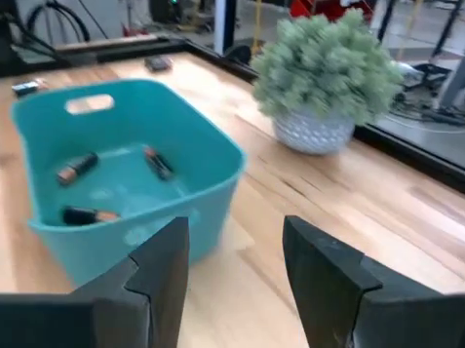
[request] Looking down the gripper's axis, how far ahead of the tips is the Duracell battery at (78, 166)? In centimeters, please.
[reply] 20.6 centimeters
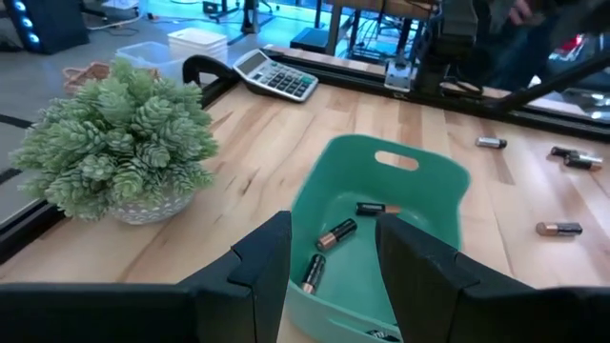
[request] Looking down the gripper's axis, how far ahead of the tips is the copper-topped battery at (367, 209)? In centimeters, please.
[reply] 21.4 centimeters
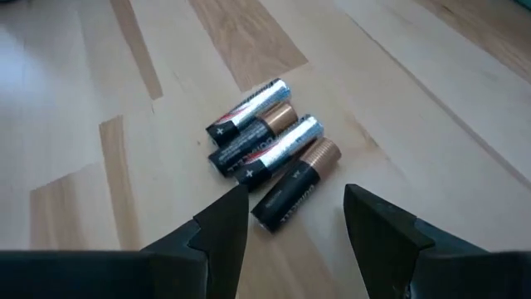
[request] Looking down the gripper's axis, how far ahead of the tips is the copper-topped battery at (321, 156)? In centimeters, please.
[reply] 1.9 centimeters
